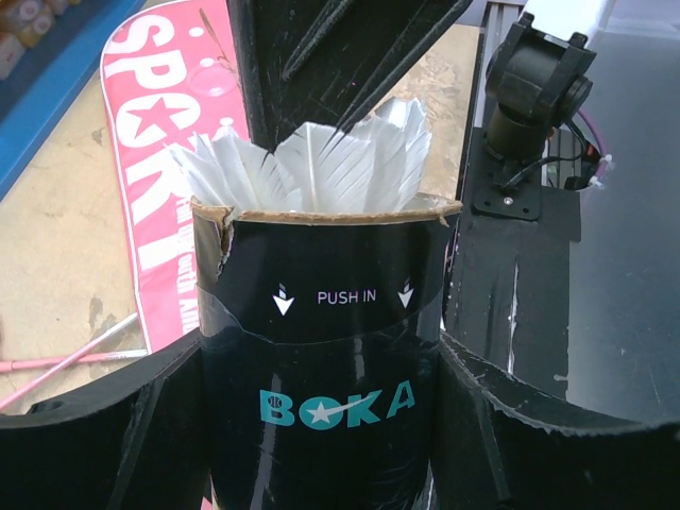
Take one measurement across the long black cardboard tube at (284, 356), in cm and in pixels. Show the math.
Real size ≈ 5.7 cm
Opposite edges: (203, 360), (436, 351)
Size in pixels = √((436 − 203)² + (360 − 351)²) = 233 px
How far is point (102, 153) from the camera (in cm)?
50.3
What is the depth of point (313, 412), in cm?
8.7
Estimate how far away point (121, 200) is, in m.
0.440
